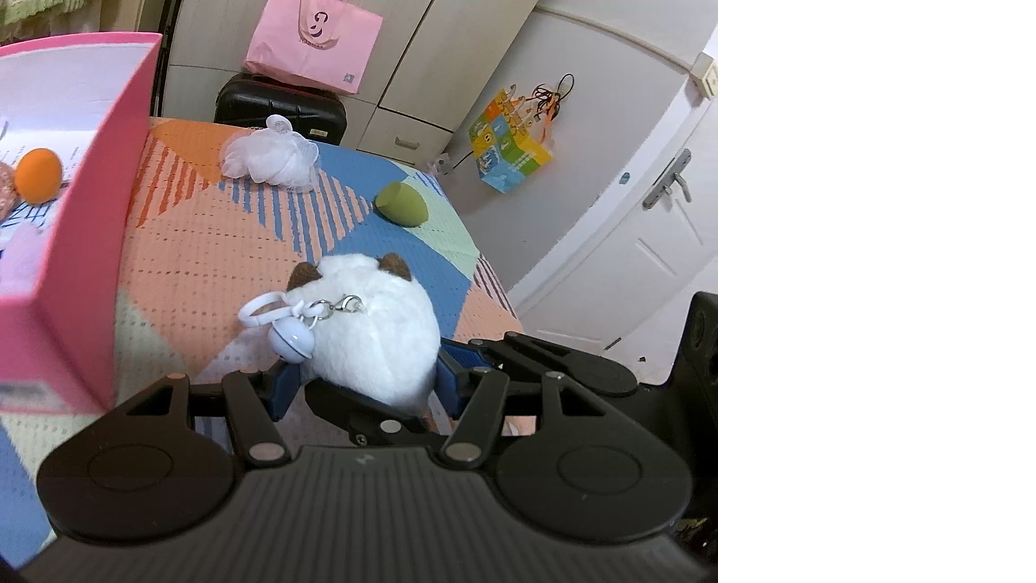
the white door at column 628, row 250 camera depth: 77 centimeters
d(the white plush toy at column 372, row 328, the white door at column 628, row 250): 102 centimeters
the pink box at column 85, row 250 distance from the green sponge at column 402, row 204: 27 centimeters
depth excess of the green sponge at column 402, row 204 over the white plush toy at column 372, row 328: 19 centimeters
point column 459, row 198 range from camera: 113 centimeters
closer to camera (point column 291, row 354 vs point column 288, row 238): Point column 291, row 354
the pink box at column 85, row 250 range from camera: 10 centimeters
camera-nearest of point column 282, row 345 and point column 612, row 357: Point column 282, row 345
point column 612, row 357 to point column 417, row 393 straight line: 170 centimeters
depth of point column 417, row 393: 12 centimeters
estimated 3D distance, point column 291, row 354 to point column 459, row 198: 111 centimeters
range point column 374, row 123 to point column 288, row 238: 96 centimeters
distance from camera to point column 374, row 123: 108 centimeters
